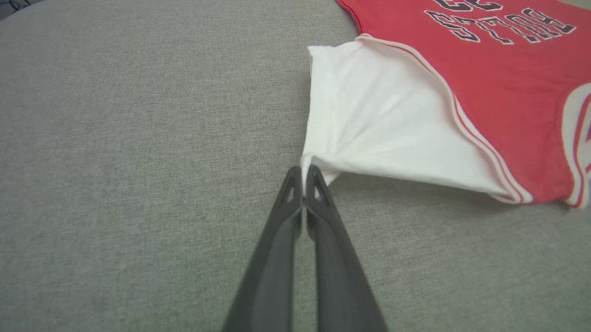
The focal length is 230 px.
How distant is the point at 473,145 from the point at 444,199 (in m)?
0.04

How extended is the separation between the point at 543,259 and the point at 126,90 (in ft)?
1.00

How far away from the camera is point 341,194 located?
0.14 m

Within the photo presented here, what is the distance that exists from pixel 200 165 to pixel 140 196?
0.121 feet

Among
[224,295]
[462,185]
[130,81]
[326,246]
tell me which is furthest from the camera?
[130,81]

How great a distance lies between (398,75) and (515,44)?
155mm

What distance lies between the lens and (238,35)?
0.656 ft

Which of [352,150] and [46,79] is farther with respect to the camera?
[46,79]

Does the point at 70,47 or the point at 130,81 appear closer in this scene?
the point at 130,81

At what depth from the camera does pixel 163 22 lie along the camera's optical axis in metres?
0.21

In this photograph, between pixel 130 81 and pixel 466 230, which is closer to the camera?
pixel 466 230

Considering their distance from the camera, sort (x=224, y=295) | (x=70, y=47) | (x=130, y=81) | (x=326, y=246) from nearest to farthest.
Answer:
(x=326, y=246) → (x=224, y=295) → (x=130, y=81) → (x=70, y=47)

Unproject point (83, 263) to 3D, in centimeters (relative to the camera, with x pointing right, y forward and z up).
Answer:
(-11.0, 11.2, -5.5)

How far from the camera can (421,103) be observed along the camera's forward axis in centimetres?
15.5

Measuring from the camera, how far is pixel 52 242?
0.12 metres

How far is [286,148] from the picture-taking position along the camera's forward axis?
0.15 metres

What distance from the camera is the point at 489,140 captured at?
0.516 feet

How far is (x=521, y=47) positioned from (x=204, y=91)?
29.7 centimetres

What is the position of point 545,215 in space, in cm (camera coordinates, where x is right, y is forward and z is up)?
(16.9, 14.2, -3.8)

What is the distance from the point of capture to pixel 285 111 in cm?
16.1

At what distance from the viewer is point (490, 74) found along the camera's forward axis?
0.19 m

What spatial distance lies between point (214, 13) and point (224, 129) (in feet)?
0.47

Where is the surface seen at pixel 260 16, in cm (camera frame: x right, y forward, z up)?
(-3.3, 21.7, 13.8)
